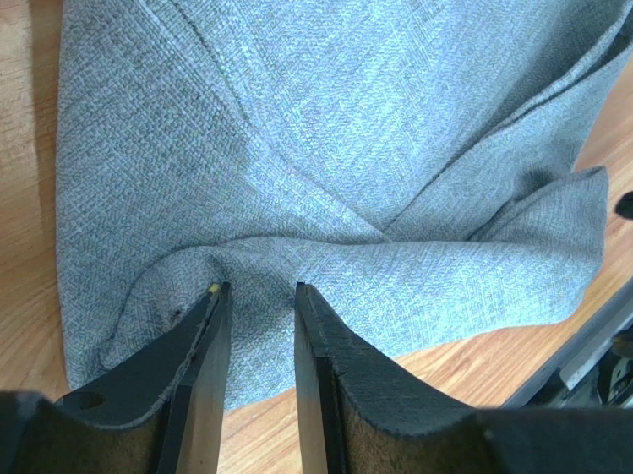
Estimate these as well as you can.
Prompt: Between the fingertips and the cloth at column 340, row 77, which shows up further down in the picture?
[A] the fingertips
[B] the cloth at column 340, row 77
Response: A

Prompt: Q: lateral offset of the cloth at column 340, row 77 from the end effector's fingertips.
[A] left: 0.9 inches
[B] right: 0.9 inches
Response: B

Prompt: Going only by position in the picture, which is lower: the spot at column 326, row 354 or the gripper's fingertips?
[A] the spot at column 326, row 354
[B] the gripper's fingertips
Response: A

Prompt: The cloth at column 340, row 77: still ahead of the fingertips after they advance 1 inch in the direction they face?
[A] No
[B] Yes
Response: B

